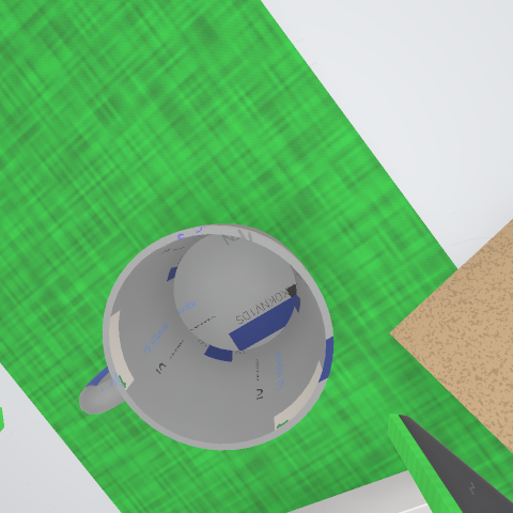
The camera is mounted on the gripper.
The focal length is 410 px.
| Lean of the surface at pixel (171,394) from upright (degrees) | 3 deg |
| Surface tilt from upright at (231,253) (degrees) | 90 deg |
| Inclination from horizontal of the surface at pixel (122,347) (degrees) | 88 deg |
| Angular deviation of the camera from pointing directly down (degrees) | 9 deg |
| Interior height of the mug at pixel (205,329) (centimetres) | 7.0 cm |
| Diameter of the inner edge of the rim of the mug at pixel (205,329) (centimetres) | 7.0 cm |
